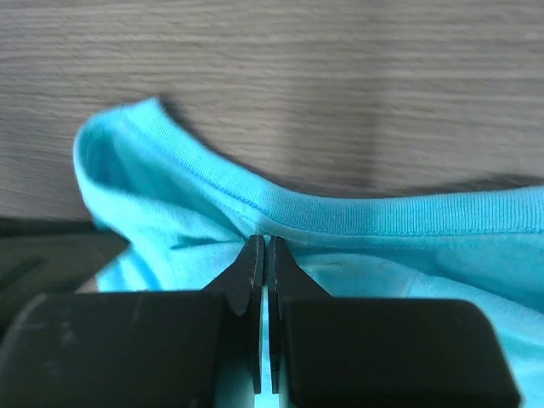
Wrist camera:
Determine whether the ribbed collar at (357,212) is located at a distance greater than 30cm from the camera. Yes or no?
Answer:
No
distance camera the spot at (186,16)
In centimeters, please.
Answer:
The distance between the lens and the spot at (186,16) is 13.4cm.
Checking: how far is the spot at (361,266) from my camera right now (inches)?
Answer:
The camera is separated from the spot at (361,266) by 5.3in.
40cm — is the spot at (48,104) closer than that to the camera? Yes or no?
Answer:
Yes
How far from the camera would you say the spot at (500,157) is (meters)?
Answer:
Along the camera's viewing axis, the spot at (500,157) is 0.113m out.
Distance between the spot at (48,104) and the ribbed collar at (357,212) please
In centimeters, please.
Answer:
From the spot at (48,104) to the ribbed collar at (357,212) it is 16.6cm.
